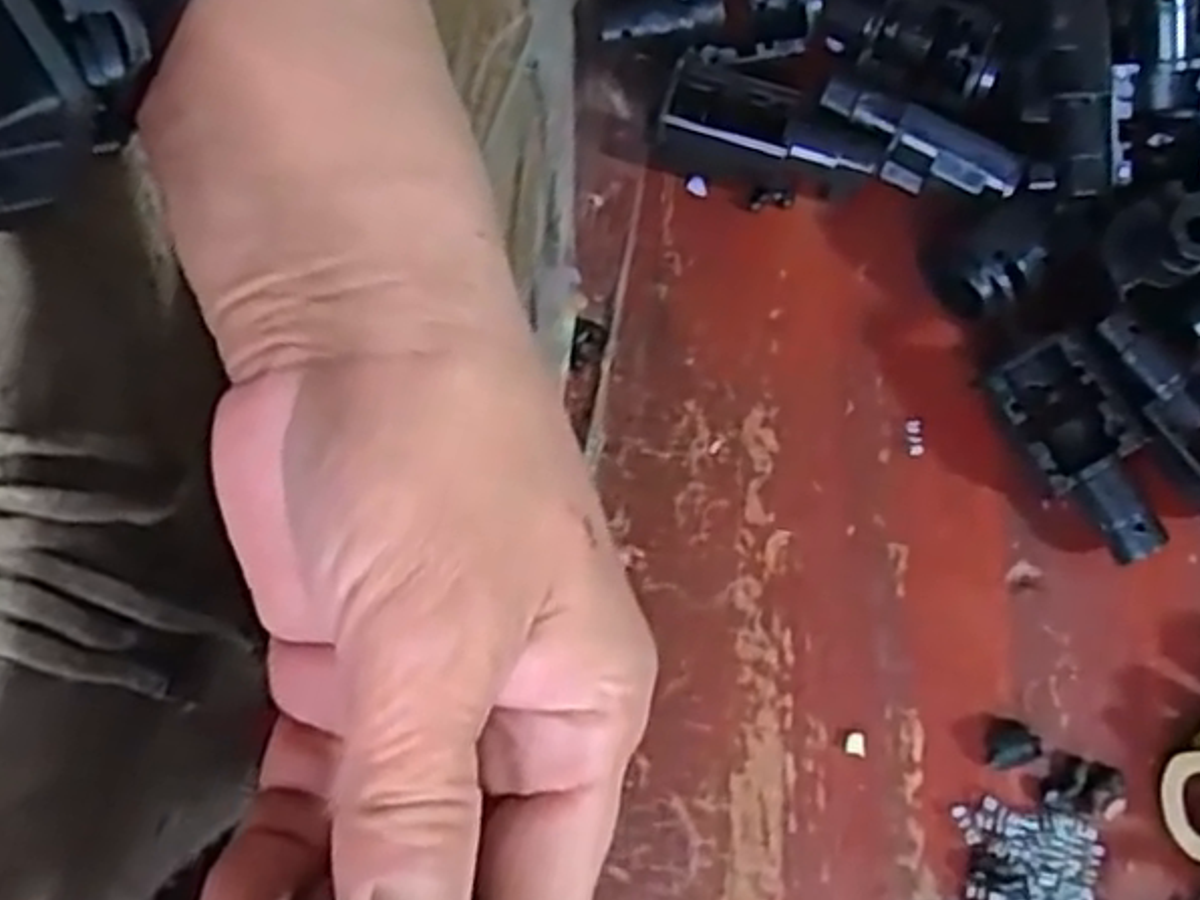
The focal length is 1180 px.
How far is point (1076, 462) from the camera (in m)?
0.25
